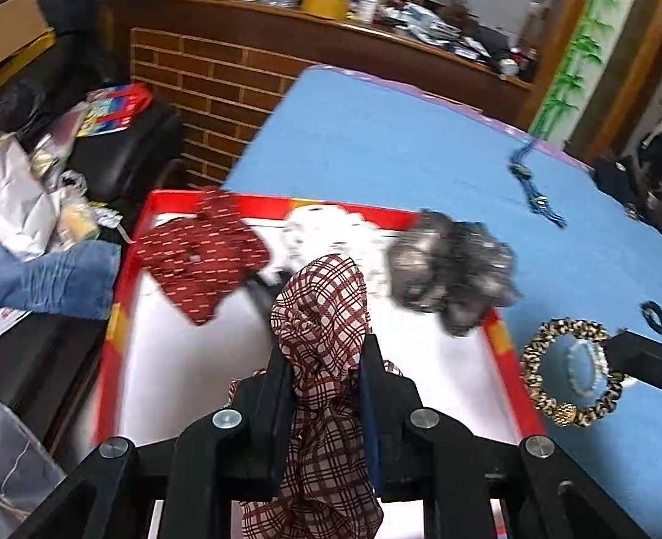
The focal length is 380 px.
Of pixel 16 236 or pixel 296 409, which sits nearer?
pixel 296 409

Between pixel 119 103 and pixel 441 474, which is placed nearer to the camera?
pixel 441 474

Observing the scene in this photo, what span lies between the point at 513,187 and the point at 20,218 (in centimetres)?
84.5

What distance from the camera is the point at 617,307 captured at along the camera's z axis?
37.8cm

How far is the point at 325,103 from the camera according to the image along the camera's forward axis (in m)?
0.540

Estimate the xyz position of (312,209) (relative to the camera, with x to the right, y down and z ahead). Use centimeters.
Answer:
(-1.4, -4.5, 28.4)

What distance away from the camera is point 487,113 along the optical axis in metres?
0.830

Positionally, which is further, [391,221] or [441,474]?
[391,221]

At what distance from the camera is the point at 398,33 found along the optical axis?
74.3 cm

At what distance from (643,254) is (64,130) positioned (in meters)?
1.260

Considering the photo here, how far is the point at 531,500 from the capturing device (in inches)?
2.11

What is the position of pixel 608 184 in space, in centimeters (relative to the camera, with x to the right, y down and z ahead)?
(61.1, -17.7, 64.7)

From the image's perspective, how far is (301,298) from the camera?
0.382ft

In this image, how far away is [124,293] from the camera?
208 mm

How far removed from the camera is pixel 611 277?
42.2 cm

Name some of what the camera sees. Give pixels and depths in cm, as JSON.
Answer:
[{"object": "brick-faced counter", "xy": [210, 84], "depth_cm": 87.5}]

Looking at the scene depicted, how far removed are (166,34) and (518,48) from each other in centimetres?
93.7

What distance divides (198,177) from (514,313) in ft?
3.385
